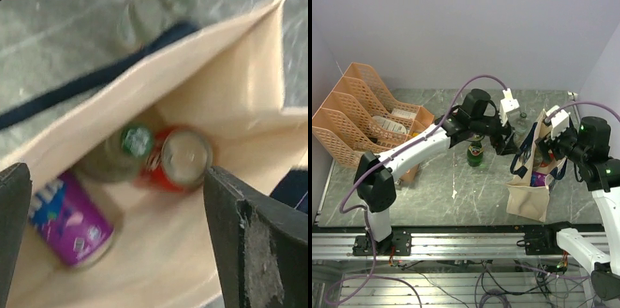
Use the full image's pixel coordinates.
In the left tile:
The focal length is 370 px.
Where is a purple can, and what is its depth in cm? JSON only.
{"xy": [71, 220], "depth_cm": 35.9}
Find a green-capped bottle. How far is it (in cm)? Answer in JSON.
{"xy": [118, 152], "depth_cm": 28.7}
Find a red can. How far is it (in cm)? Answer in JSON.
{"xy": [181, 158], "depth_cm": 34.8}
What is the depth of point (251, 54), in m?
0.238
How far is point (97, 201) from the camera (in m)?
0.421
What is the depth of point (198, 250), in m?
0.274
